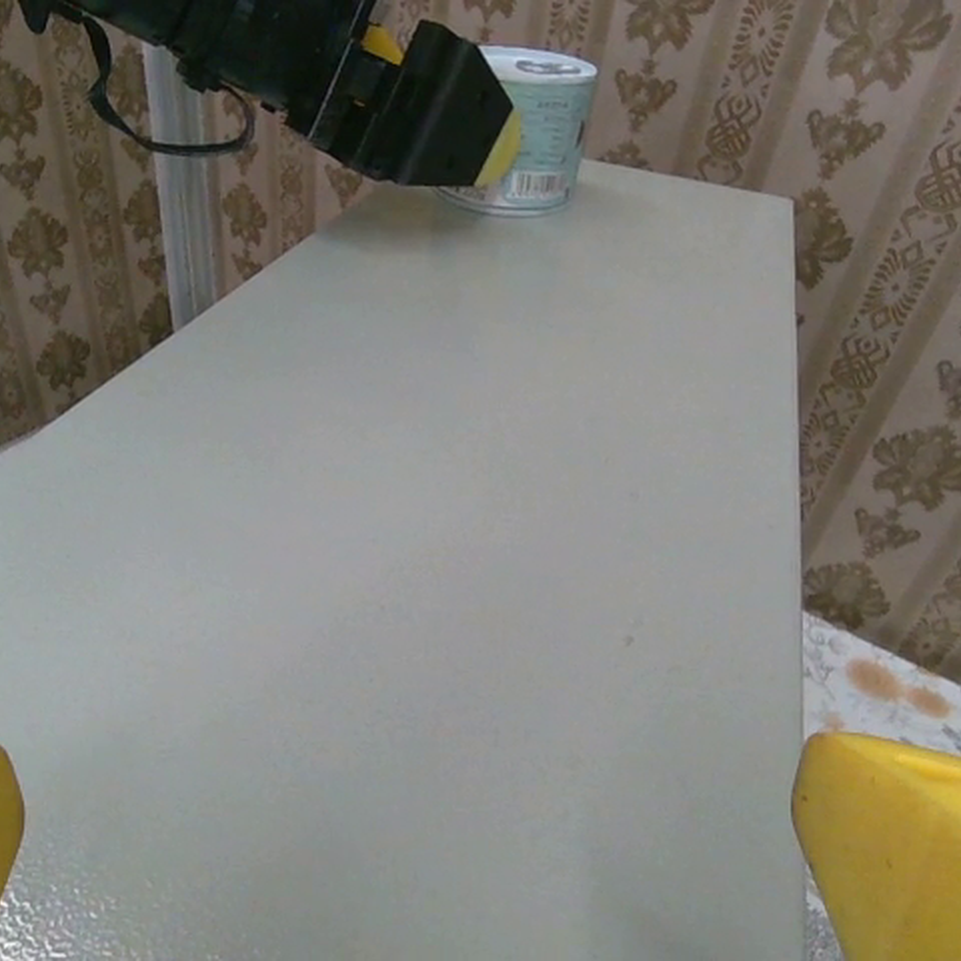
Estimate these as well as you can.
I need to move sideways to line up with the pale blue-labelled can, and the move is 7.0 cm right.
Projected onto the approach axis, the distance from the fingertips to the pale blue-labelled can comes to 32.4 cm.
